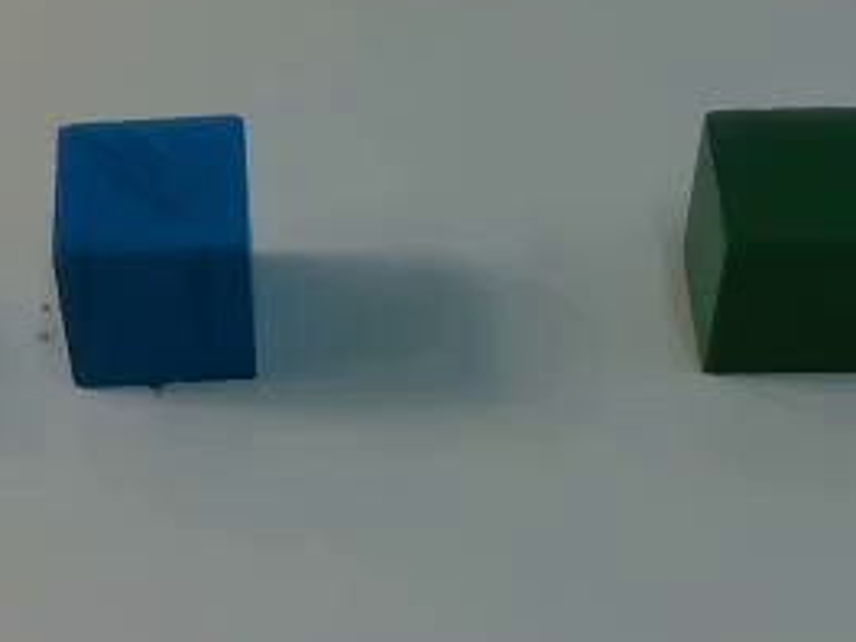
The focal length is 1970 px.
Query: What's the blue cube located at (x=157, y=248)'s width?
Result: Approx. 4.9 cm
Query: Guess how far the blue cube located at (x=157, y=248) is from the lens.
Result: Approx. 49.2 cm
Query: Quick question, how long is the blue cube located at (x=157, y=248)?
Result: Approx. 7.0 cm
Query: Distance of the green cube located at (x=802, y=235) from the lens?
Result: Approx. 49.0 cm
